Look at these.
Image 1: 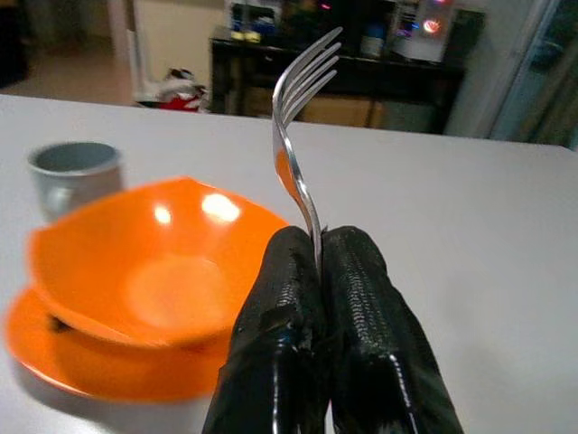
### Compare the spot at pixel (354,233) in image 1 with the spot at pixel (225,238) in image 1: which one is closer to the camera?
spot at pixel (354,233) in image 1

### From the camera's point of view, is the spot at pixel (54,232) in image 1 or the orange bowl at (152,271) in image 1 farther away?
orange bowl at (152,271) in image 1

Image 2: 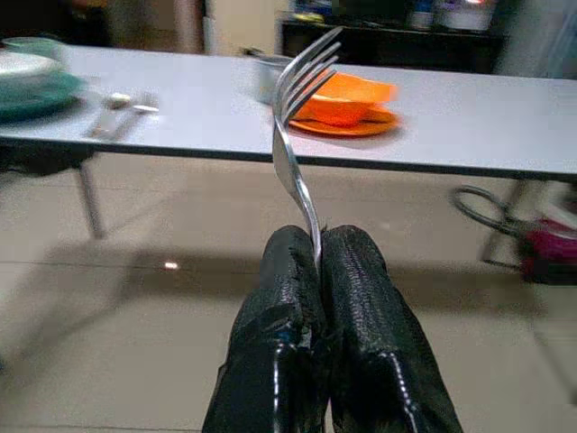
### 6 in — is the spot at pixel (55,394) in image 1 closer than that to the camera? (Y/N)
N.

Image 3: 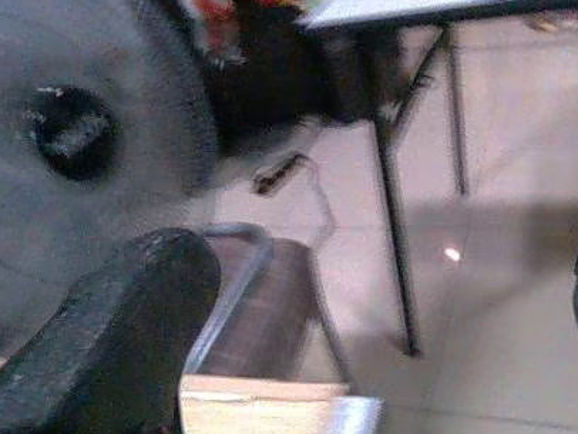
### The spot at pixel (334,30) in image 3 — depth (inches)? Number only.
29.0

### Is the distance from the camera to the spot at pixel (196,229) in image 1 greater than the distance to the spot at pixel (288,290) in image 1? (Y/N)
Y.

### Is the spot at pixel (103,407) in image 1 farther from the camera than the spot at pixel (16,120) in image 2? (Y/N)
N.

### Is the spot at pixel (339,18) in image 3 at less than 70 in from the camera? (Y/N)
Y.

